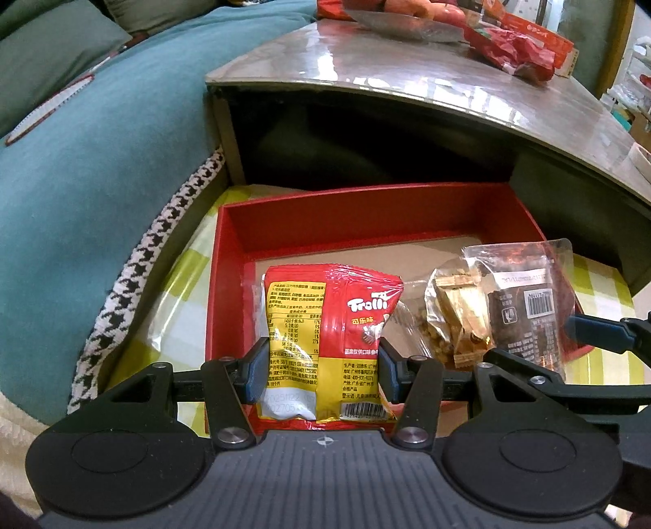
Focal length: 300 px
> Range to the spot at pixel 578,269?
about 11.0 inches
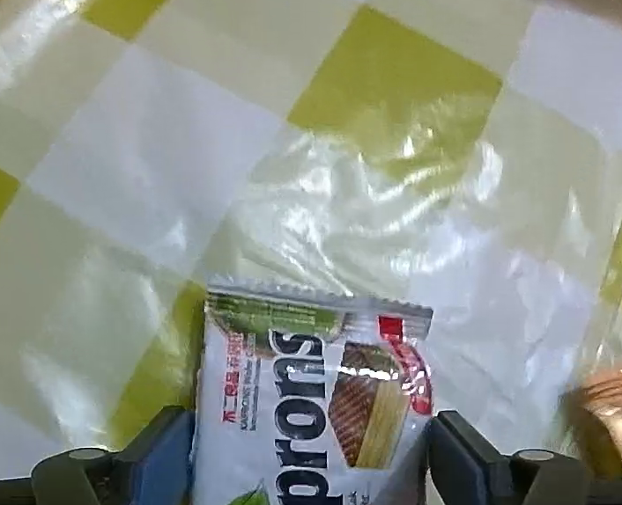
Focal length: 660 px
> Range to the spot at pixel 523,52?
about 8.7 inches
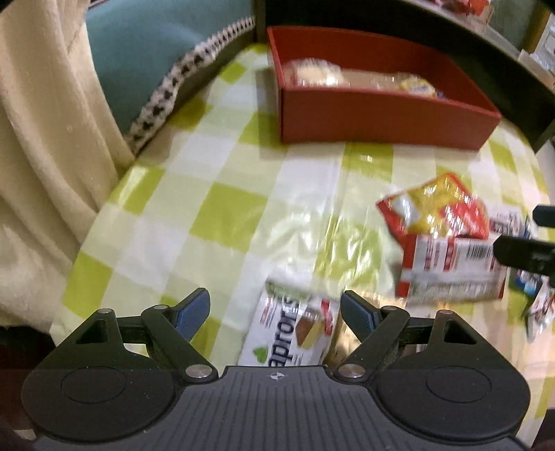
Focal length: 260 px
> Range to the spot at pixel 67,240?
about 7.9 inches
